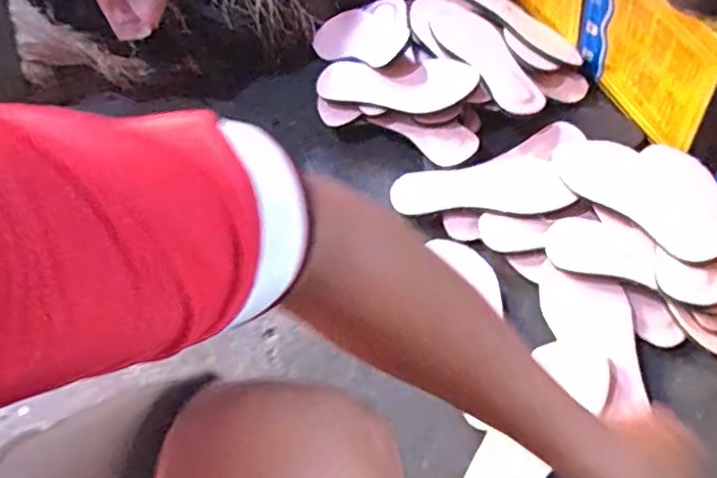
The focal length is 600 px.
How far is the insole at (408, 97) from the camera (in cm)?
86.6
